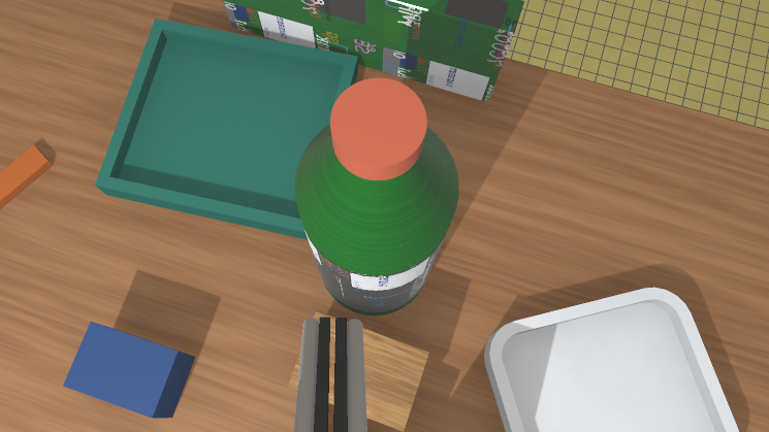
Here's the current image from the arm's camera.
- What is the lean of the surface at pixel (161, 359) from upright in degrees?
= 90
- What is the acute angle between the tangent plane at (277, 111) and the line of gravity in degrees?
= 90
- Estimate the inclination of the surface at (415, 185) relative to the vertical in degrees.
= 26
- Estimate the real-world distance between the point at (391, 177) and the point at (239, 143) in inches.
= 8.7
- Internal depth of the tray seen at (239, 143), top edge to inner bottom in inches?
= 0.5
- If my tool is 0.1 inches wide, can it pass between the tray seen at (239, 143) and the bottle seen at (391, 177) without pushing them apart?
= Yep.
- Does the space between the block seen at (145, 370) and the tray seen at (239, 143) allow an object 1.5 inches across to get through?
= Yep.
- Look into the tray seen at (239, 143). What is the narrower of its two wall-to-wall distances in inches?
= 4.1
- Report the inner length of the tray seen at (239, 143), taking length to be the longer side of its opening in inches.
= 4.8
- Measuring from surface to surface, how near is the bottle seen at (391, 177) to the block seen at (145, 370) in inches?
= 3.4
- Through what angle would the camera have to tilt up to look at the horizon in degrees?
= 74
